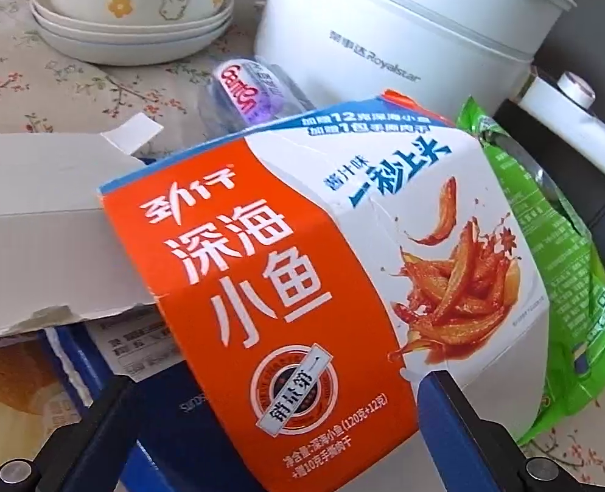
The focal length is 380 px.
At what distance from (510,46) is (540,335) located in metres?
0.21

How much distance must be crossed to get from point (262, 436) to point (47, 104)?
248mm

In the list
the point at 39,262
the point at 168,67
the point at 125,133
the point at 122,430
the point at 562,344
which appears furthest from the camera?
the point at 168,67

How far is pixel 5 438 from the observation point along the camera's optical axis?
0.310ft

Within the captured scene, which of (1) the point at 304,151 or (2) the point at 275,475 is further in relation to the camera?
(1) the point at 304,151

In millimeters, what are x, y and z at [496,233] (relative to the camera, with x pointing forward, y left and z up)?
(131, -62, 4)

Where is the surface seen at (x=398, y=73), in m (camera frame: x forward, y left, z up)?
(0.259, -0.062, 0.109)

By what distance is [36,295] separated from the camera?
10.5 cm

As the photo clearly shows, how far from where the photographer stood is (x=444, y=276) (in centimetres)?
12.0

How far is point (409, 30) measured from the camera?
238mm

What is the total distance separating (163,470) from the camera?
102 mm

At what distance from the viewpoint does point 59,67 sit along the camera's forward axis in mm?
265

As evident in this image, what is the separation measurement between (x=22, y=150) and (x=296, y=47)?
0.640 ft

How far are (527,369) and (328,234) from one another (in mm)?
90

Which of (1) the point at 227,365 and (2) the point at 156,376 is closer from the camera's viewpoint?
(1) the point at 227,365

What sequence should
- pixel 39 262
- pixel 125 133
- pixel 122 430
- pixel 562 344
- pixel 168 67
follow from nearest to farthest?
pixel 122 430 → pixel 39 262 → pixel 562 344 → pixel 125 133 → pixel 168 67

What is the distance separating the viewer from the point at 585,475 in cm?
18.5

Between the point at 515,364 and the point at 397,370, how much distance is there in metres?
0.05

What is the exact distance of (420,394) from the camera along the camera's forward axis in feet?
0.35

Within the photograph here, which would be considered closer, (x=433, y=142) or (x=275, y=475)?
(x=275, y=475)

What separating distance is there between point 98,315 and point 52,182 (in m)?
0.06

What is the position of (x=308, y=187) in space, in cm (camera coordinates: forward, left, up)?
(11.9, -0.2, 1.6)

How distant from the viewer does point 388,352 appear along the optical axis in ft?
0.36
